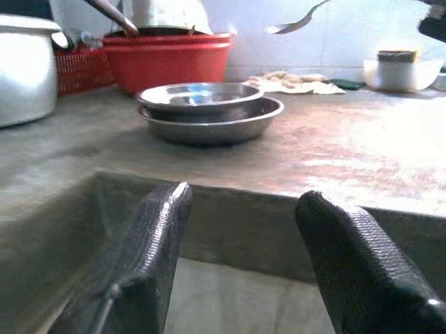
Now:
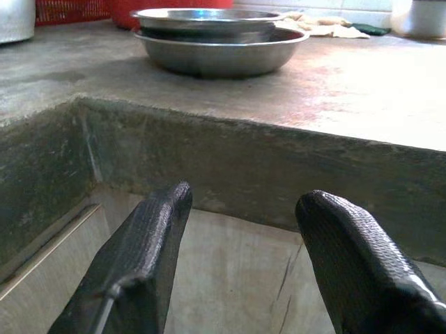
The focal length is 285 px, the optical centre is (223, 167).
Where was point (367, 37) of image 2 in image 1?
[343, 93]
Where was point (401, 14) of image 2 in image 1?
[371, 72]
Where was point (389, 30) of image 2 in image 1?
[363, 84]
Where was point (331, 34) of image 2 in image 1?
[311, 91]
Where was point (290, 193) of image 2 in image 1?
[269, 245]
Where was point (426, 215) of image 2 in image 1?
hidden
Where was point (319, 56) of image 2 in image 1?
[298, 116]
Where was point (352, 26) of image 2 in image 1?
[331, 82]
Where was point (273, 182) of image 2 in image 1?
[255, 236]
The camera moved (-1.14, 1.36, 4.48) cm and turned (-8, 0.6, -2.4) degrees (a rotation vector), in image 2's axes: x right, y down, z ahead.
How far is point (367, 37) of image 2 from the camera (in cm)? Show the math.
Match in image 1: (343, 93)
Lens distortion: small
Without the rotation = (343, 93) rotated by (8, -0.6, 2.4) degrees = (349, 54)
Parallax in x = 349 - 367 = -18 px
Pixels from centre = 349 - 223 = 126 px
Depth = (focal length * move right - pixels from centre * move ahead) / parallax = (285 * (-1.14) - 126 * 4.48) / (-18) = (-324.9 - 564.48) / (-18) = -889.38 / (-18) = 49.4 cm
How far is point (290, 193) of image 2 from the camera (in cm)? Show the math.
Match in image 1: (269, 245)
Lens distortion: small
Without the rotation = (269, 245) rotated by (8, -0.6, 2.4) degrees = (262, 205)
Parallax in x = 262 - 290 = -28 px
Pixels from centre = 262 - 223 = 39 px
Depth = (focal length * move right - pixels from centre * move ahead) / parallax = (285 * (-1.14) - 39 * 4.48) / (-28) = (-324.9 - 174.72) / (-28) = -499.62 / (-28) = 17.8 cm
